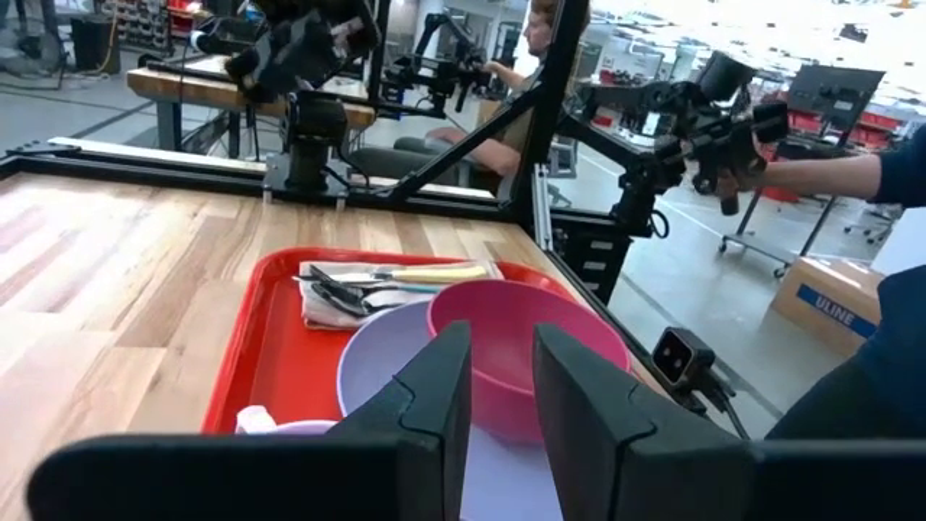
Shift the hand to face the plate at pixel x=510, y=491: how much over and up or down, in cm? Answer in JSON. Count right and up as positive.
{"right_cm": 1.8, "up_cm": -19.1}
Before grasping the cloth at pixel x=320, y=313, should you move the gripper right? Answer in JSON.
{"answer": false}
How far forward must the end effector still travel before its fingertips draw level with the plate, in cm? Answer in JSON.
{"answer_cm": 14.2}
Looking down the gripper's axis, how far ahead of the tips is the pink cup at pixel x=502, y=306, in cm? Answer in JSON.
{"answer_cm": 27.5}
